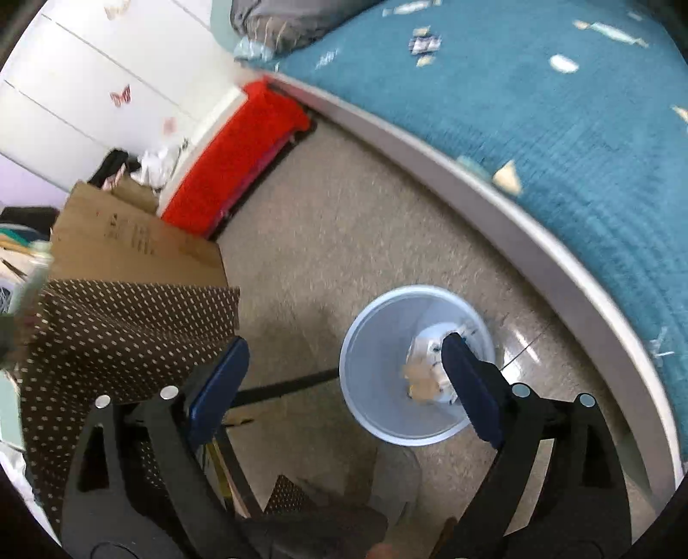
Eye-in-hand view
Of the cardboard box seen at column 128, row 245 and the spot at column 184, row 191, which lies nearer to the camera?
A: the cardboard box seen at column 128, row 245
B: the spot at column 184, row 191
A
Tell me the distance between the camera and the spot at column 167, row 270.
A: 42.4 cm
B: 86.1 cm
B
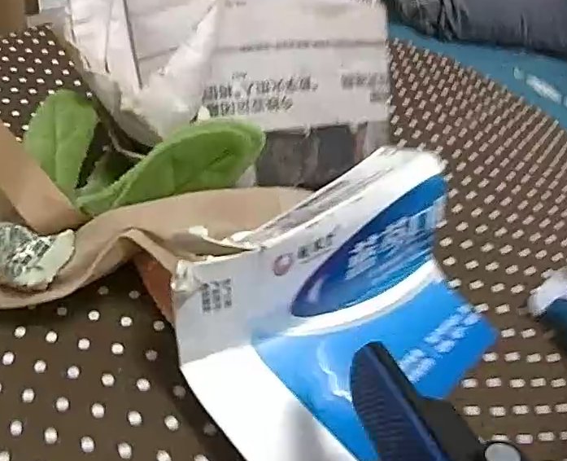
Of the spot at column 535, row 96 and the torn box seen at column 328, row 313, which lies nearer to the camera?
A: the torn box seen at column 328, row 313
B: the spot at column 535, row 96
A
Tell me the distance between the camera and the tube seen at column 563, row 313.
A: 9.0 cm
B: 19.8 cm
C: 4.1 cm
B
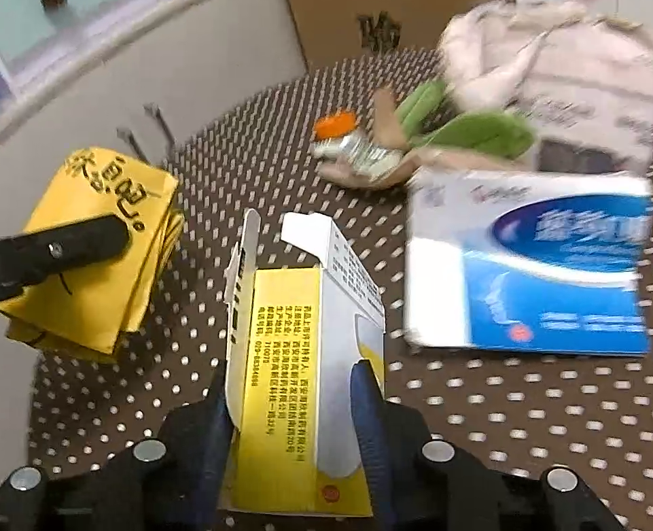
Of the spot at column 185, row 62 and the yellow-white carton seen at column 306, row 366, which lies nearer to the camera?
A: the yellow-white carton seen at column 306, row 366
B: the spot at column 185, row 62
A
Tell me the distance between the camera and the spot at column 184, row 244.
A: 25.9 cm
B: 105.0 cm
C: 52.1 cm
A
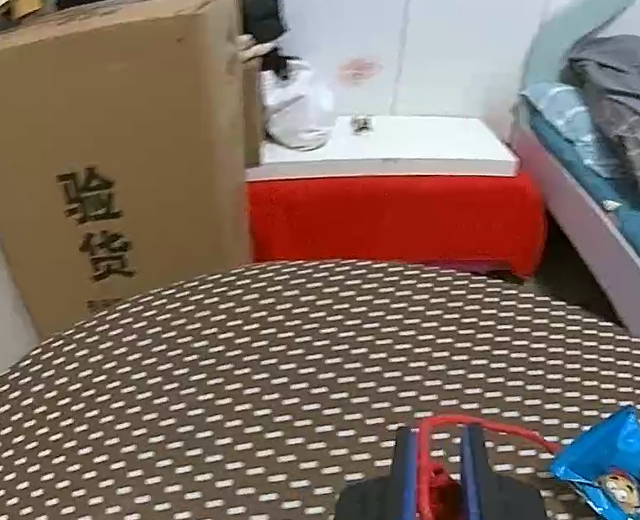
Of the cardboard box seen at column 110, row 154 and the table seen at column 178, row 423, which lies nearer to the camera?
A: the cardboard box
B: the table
B
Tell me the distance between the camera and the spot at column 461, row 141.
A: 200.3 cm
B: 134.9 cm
B
